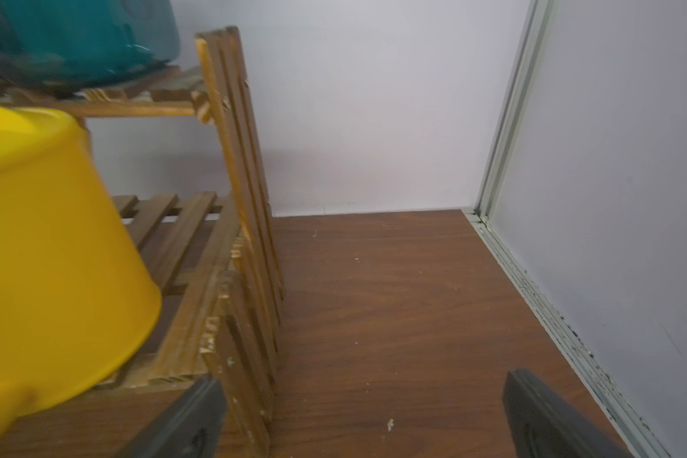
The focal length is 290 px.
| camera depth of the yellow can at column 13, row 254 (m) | 0.118 |
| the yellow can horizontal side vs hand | left |
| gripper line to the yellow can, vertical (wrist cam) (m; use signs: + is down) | -0.024 |
